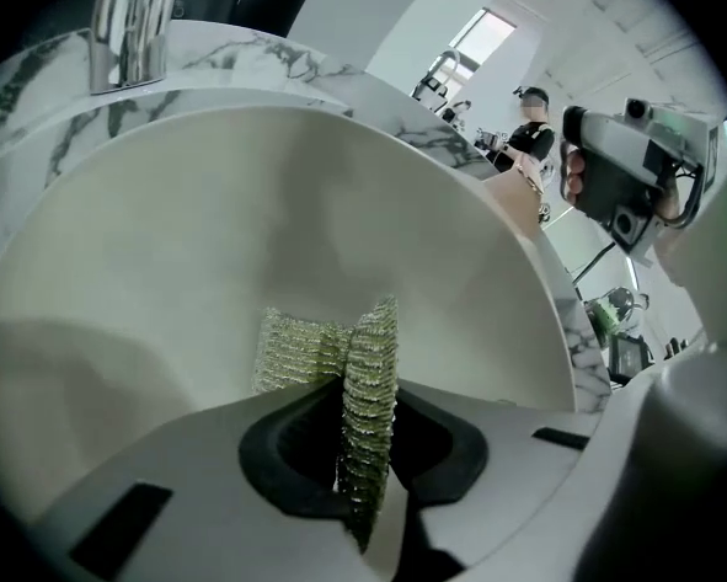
**How far would I have to move to get from the point at (300, 378) to the point at (214, 188) in a straight line (cm)?**
11.6 centimeters

**Who's closer to the camera, the point at (428, 177) or the point at (310, 340)?**
The point at (428, 177)

**From the camera's viewpoint, is the point at (300, 378) closer in than the point at (214, 188)?**
Nope

